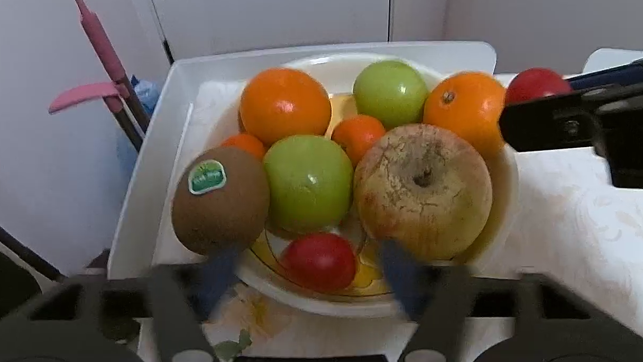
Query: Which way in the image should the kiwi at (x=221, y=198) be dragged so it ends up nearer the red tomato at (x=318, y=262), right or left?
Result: Right.
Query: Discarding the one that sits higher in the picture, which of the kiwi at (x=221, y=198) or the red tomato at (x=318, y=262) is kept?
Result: The red tomato.
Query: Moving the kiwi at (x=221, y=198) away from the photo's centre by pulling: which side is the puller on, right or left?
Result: Left.
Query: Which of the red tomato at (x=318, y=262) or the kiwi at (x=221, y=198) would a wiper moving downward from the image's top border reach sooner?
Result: The kiwi.
